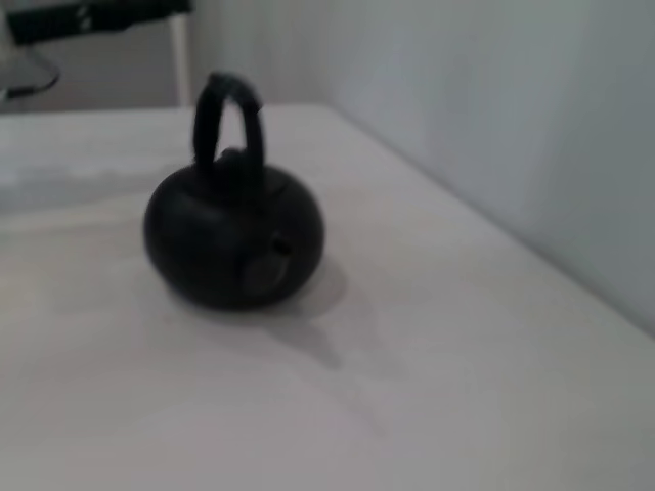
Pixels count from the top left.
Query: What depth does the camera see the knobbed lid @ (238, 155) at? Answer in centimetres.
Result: 41.8 cm
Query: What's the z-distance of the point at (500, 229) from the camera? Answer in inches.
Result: 22.7 in
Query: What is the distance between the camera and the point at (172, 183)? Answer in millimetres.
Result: 434 mm
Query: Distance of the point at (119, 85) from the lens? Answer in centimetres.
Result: 133.7 cm
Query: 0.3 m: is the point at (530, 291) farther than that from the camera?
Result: yes
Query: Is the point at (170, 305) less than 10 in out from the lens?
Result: no
